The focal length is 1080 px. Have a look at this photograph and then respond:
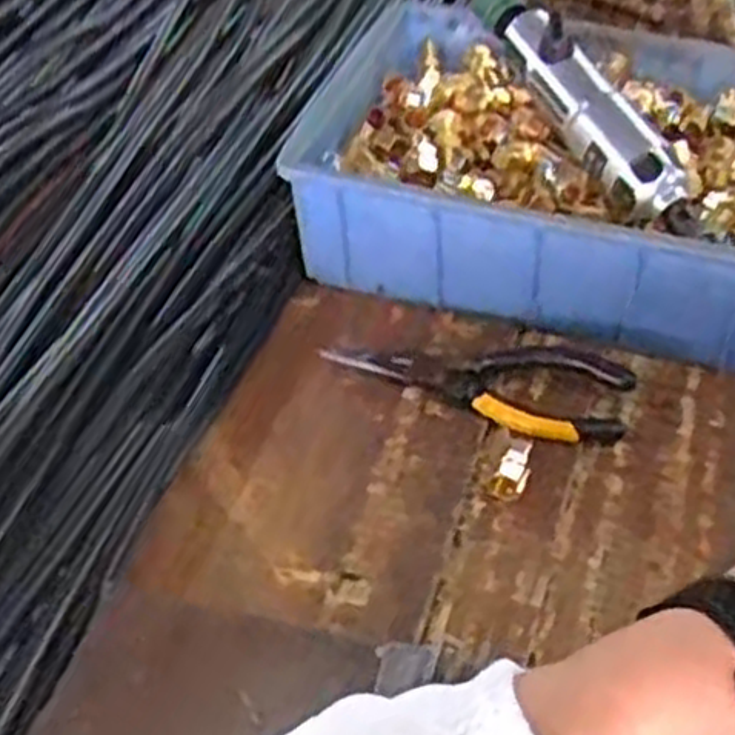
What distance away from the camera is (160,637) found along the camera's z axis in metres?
0.480

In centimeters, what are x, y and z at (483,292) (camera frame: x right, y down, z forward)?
(6.5, -4.1, 60.8)

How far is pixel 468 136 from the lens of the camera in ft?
2.147

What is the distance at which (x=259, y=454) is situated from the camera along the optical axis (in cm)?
56.7

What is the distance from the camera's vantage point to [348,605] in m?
0.488

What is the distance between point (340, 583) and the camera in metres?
0.499

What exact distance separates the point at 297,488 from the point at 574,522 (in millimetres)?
140

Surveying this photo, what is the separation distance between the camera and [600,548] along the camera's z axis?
0.509m

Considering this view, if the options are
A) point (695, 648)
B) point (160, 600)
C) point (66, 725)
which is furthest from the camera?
point (160, 600)

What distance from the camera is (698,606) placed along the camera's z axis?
0.363 m

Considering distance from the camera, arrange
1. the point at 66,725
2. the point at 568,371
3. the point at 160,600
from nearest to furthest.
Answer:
the point at 66,725 < the point at 160,600 < the point at 568,371

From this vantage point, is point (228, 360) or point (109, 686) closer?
point (109, 686)

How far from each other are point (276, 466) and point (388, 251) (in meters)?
0.138

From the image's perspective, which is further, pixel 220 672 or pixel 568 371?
pixel 568 371

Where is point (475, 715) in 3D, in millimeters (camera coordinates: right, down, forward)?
(34, 110, 329)

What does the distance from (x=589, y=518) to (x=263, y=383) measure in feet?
0.651

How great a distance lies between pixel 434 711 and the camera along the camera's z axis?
34.3 cm

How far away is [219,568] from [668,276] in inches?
10.67

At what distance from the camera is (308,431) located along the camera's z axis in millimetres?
576

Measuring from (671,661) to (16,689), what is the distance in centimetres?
28.4

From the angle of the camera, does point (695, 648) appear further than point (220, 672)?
No

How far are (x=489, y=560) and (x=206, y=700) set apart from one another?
0.482 feet

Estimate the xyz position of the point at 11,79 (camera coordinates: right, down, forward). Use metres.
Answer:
(-0.259, -0.208, 0.842)
